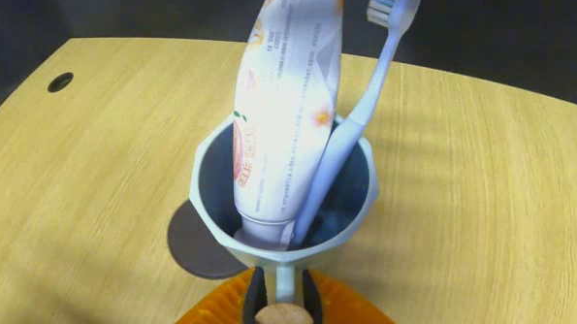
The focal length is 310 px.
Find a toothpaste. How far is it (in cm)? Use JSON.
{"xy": [290, 60], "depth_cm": 10.1}
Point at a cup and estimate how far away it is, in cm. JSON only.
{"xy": [355, 189], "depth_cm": 13.2}
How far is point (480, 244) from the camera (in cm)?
17.7
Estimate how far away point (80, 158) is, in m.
0.266
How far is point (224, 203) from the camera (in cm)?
14.1
